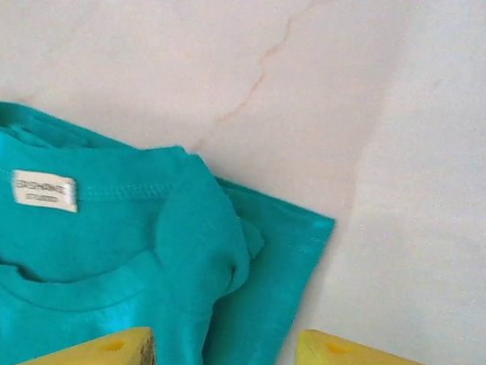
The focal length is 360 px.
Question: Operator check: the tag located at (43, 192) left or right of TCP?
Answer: left

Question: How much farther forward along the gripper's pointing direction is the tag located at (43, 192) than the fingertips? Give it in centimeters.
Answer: 9.3 cm

